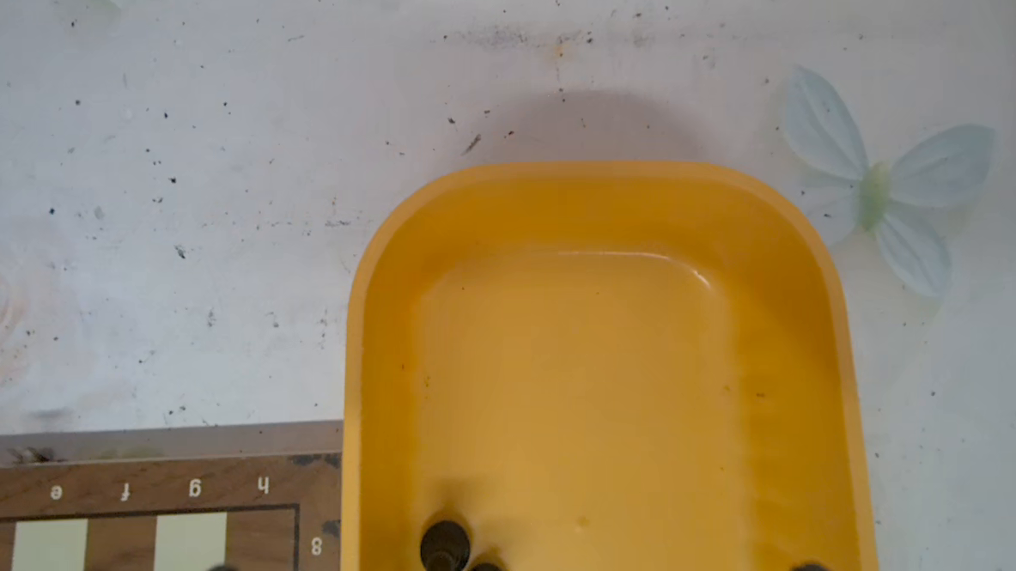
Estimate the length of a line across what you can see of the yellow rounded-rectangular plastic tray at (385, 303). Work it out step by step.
Physical size ≈ 16.4 cm
Edge pixels: (343, 457), (865, 457)
Size in pixels = 865 − 343 = 522 px
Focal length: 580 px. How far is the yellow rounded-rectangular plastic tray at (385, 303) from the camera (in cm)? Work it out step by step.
Depth = focal length × physical size / size in pixels = 580 × 16.4 / 522 = 18.2 cm
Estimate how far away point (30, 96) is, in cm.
25.7
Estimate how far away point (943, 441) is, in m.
0.252
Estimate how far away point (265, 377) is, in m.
0.242
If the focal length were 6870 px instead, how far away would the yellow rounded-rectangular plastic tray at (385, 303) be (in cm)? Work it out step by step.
Depth = focal length × physical size / size in pixels = 6870 × 16.4 / 522 = 215.8 cm
